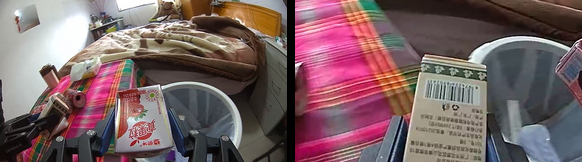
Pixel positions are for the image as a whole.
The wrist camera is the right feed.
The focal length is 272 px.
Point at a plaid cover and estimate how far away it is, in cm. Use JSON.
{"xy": [358, 36], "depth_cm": 32.8}
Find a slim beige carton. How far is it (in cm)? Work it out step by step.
Location: (446, 137)
Edge pixels: (408, 133), (485, 147)
Apparent size = √((485 - 408)² + (147 - 133)²) = 78 px
True size ≈ 2.9 cm
Distance = focal length · true size / apparent size = 272 · 2.9 / 78 = 10.1 cm
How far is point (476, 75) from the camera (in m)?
0.118
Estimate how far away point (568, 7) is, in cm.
77.7
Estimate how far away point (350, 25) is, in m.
0.343
